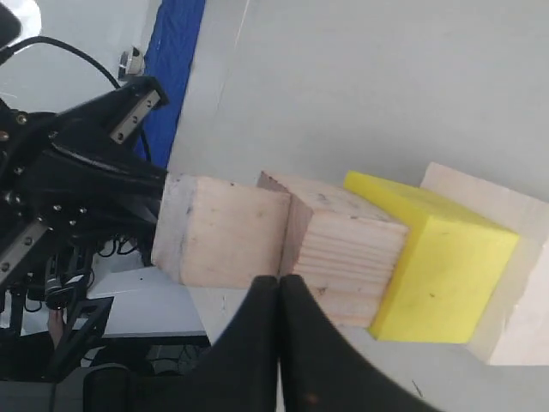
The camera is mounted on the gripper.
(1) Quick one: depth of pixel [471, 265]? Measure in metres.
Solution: Around 0.20 metres.
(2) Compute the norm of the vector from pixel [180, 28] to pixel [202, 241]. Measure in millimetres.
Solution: Somewhere around 1285 millimetres.
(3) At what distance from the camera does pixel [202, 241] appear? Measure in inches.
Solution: Around 6 inches.
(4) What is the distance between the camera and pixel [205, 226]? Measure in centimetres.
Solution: Close to 16 centimetres.
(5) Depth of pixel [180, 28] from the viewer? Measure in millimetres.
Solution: It's 1306 millimetres away.
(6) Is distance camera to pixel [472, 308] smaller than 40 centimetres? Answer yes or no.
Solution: yes
